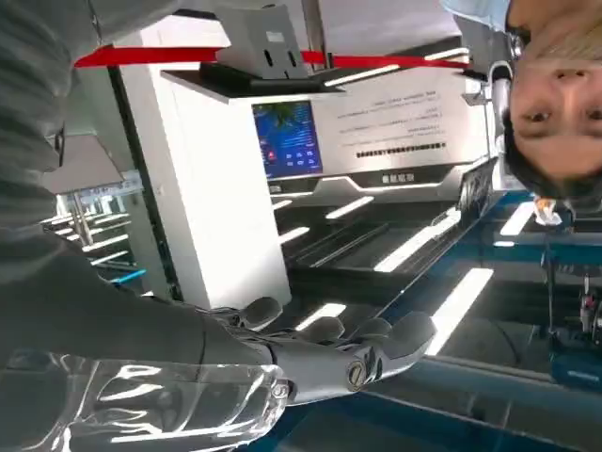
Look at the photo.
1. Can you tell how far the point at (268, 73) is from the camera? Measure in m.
About 1.152 m from the camera.
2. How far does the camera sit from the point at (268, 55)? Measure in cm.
Roughly 115.7 cm from the viewpoint.
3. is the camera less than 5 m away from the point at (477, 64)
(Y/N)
Y
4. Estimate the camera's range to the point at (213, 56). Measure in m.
Looks like 1.280 m.
